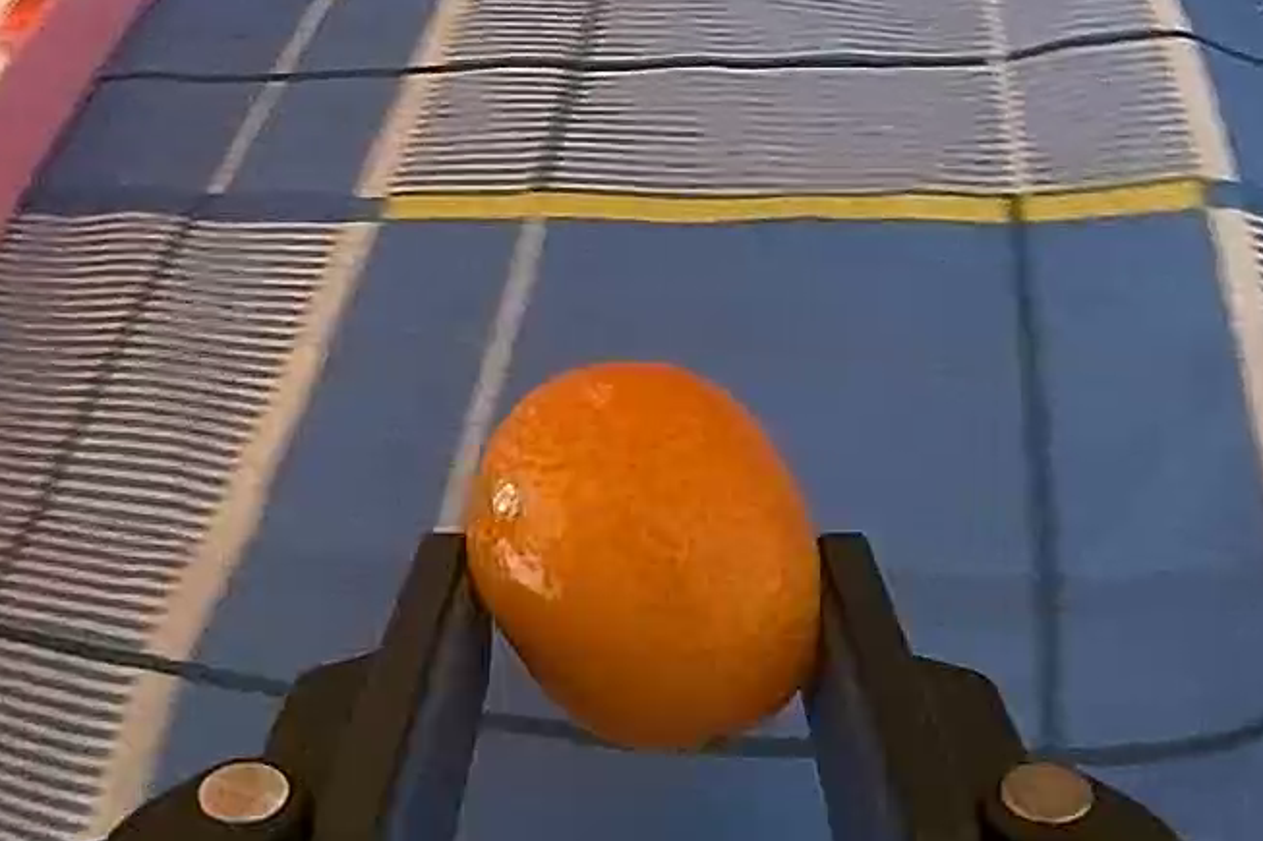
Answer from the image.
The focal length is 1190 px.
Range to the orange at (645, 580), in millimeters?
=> ~99mm
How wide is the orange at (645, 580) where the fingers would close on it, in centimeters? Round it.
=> ~3cm
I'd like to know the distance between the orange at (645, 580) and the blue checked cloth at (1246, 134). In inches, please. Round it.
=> ~7in
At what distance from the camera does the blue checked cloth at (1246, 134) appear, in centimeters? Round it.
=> ~22cm
